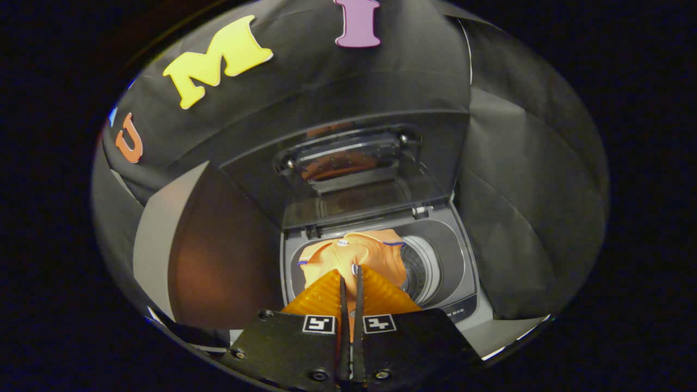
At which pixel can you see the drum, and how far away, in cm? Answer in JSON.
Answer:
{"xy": [422, 269], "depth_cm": 37.1}

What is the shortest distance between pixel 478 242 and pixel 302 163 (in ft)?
2.572

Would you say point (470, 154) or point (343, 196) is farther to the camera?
point (470, 154)

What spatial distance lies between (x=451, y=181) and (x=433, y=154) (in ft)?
0.321

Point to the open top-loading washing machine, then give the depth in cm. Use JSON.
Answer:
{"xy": [460, 261], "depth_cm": 28.3}

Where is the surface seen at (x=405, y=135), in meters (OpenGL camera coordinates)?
(0.067, 0.092, -0.203)

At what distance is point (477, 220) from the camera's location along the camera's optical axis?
0.595 metres

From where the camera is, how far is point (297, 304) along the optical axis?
7.5cm

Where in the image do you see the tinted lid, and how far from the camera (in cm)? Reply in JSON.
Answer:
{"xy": [348, 169], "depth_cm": 22.7}

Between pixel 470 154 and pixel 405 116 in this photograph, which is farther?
pixel 470 154

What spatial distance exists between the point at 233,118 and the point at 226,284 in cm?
54.6

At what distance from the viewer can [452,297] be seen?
0.762ft

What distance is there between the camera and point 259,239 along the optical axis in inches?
12.20

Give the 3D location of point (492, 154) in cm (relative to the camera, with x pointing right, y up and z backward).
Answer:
(46.2, 16.8, -42.6)

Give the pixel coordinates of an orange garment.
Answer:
(354,253)

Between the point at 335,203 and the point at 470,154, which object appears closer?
the point at 335,203

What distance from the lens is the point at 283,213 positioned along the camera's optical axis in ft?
1.010

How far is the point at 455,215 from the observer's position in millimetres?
327

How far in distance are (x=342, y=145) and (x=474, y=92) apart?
21.94 inches

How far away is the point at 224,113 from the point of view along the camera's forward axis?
377 millimetres

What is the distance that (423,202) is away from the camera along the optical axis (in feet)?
1.112
